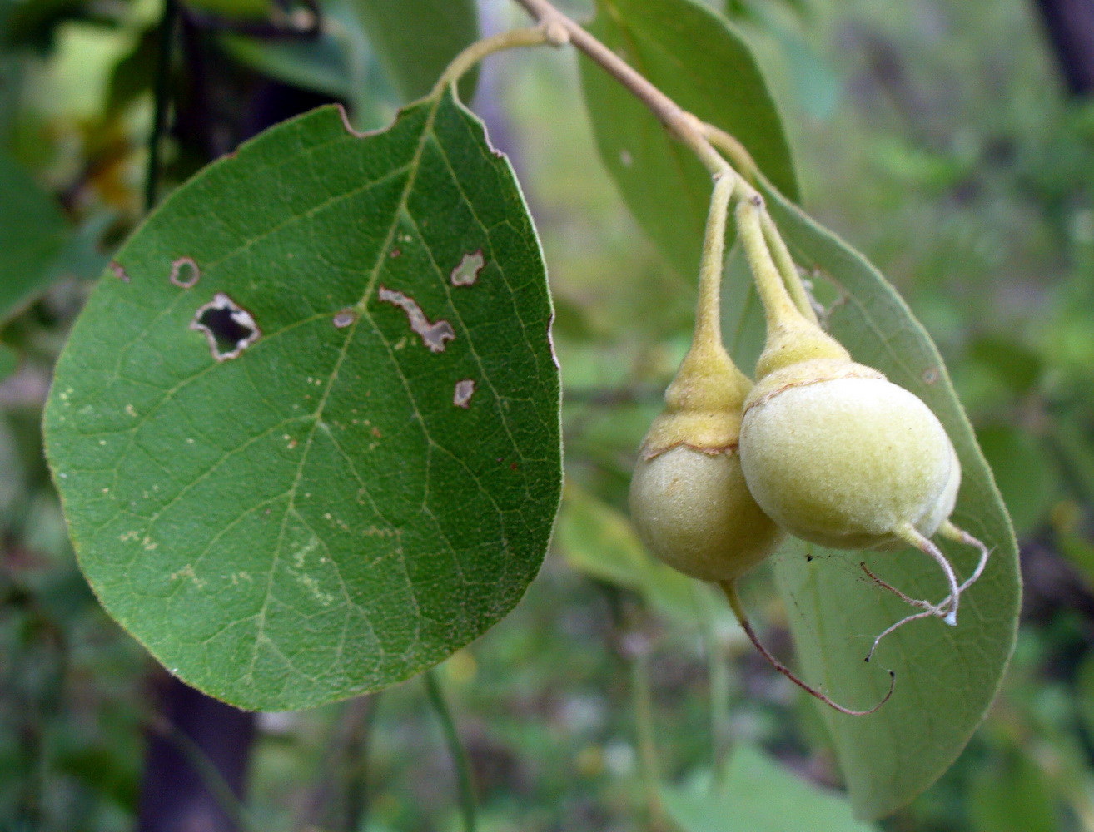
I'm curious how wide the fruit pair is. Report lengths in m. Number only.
0.020
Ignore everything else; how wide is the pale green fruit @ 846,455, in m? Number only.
0.015
